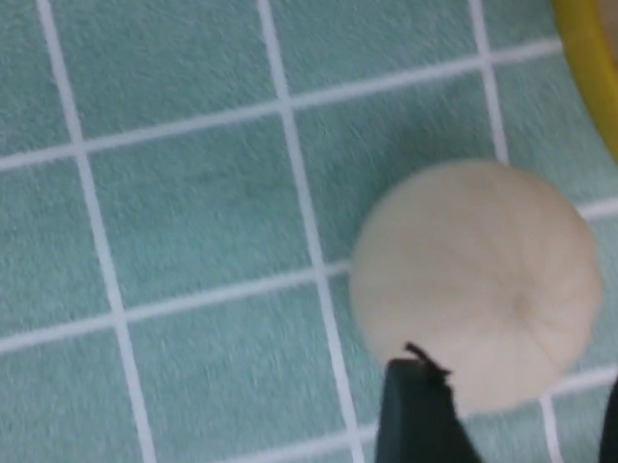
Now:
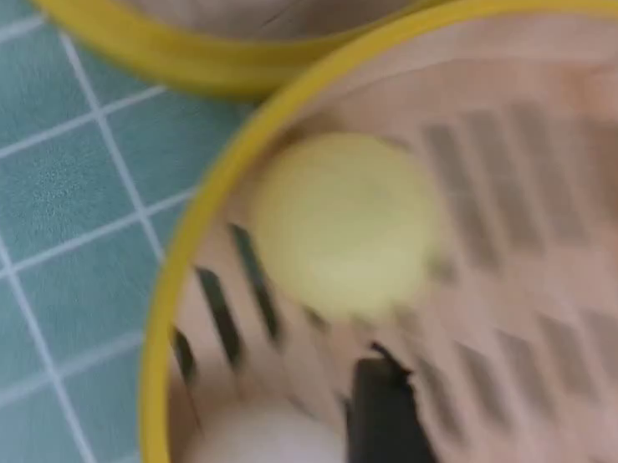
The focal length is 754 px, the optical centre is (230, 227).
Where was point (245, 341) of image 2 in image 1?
out of view
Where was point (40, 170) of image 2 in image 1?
out of view
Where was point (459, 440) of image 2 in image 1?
out of view
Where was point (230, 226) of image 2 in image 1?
out of view
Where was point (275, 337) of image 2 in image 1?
out of view
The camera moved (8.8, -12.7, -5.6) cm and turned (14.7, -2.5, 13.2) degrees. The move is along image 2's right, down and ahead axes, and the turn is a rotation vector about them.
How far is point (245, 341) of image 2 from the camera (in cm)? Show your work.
Match in image 1: out of view, so can't triangulate
Depth ≈ 22.8 cm
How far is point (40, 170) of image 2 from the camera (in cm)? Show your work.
Match in image 1: out of view, so can't triangulate
Depth ≈ 26.1 cm
